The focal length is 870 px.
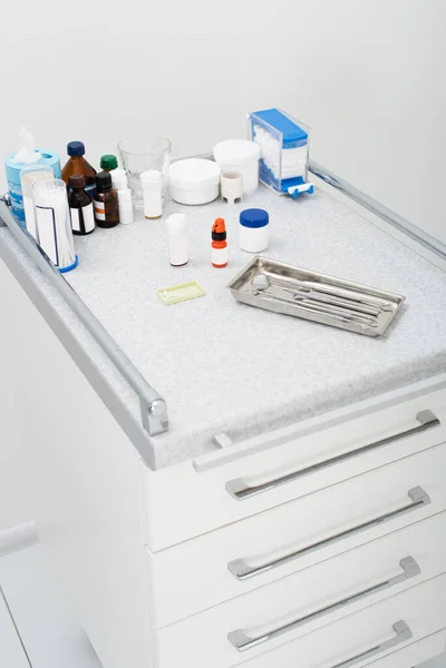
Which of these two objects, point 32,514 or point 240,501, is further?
point 32,514

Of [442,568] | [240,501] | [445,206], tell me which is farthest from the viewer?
[445,206]

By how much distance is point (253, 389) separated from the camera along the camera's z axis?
1156 millimetres

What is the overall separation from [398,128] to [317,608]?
135 cm

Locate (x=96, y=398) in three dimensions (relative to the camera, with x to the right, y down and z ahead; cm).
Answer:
(-18, 9, 123)

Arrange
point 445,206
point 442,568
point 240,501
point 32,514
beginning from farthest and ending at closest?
point 445,206
point 32,514
point 442,568
point 240,501

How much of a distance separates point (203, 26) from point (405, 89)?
0.63 m

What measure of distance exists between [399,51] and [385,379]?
4.05 ft

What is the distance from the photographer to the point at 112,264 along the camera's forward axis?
1438mm

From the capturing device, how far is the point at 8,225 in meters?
1.46

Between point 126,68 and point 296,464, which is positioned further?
point 126,68

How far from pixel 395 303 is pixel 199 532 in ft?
1.50

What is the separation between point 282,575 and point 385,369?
0.36 metres

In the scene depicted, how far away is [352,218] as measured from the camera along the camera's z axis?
160 cm

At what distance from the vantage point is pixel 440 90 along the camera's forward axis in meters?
2.29

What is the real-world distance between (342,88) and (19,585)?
143cm

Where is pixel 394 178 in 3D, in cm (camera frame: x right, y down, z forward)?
(46, -42, 234)

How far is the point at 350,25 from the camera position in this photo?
6.68 feet

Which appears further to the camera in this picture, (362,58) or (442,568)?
(362,58)

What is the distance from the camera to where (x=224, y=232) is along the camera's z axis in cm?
139

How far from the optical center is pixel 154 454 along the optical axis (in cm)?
106

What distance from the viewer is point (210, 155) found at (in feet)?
5.84

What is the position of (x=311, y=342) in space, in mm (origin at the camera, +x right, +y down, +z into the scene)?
(127, 12, 1254)
